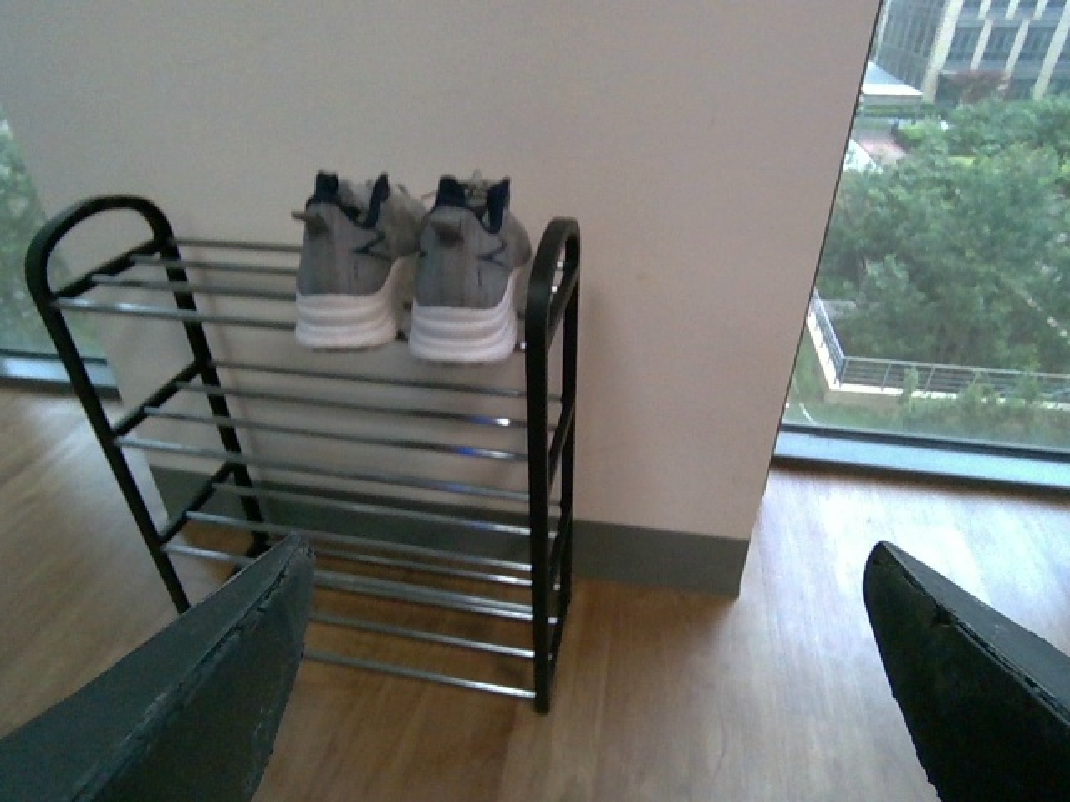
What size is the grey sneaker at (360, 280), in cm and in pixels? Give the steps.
True size ≈ 13.5 cm
Edge pixels: (360, 186), (360, 346)
Size in the image = 346 − 186 = 160 px
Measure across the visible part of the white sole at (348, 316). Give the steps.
True size ≈ 9.3 cm
Edge pixels: (297, 334), (398, 300)
Size in the image = √((398 − 297)² + (334 − 300)²) = 107 px
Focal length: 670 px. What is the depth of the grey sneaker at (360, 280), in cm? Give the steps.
Distance = focal length × true size / size in the image = 670 × 13.5 / 160 = 56.5 cm
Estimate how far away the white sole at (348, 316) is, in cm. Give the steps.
Distance = focal length × true size / size in the image = 670 × 9.3 / 107 = 58.2 cm
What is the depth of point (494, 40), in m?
0.56
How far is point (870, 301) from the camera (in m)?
1.15
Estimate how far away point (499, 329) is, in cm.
56.2
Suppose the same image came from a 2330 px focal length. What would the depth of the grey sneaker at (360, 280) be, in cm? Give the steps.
Distance = focal length × true size / size in the image = 2330 × 13.5 / 160 = 196.6 cm
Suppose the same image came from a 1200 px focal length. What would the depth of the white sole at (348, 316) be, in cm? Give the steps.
Distance = focal length × true size / size in the image = 1200 × 9.3 / 107 = 104.3 cm
